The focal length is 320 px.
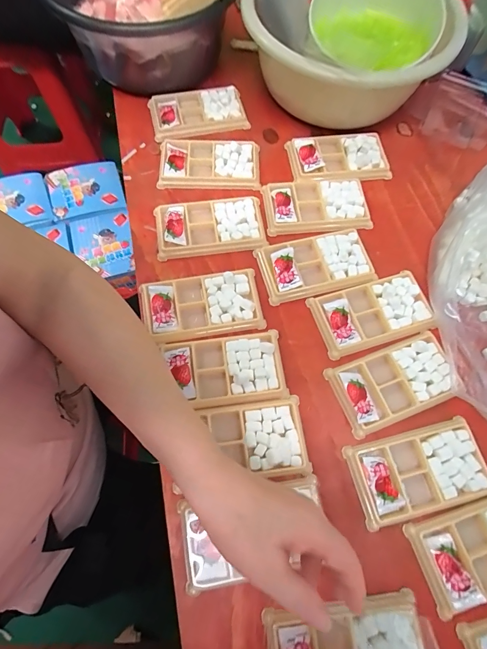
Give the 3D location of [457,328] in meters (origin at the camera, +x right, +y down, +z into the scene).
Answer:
(0.245, 0.009, 0.378)

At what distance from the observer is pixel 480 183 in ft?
1.501

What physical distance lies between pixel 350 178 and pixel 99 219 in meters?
0.554

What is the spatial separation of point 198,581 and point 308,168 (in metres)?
0.505

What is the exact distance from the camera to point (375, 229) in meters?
0.454

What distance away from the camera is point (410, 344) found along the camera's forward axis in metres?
0.371

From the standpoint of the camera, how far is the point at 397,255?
446 millimetres

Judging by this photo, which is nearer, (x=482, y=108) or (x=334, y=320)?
(x=334, y=320)

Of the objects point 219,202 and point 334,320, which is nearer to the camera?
point 334,320

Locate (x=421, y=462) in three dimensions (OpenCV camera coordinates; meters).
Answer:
(0.181, 0.143, 0.319)

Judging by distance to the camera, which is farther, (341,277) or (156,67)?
(156,67)

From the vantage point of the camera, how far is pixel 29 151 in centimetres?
114.6

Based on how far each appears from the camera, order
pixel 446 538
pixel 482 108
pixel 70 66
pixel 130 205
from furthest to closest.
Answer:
pixel 70 66 → pixel 482 108 → pixel 130 205 → pixel 446 538

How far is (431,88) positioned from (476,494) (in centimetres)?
59.2

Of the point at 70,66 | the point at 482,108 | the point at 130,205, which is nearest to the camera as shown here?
the point at 130,205

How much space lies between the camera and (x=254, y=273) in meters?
0.413

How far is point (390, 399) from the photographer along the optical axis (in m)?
0.351

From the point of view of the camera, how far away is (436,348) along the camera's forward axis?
369 mm

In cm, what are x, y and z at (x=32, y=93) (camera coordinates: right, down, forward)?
(-86.2, -92.4, 143.7)

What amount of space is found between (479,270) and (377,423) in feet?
0.768

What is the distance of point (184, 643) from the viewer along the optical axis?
0.830 feet

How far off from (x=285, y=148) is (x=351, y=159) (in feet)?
0.308

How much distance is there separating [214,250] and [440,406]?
0.317 m
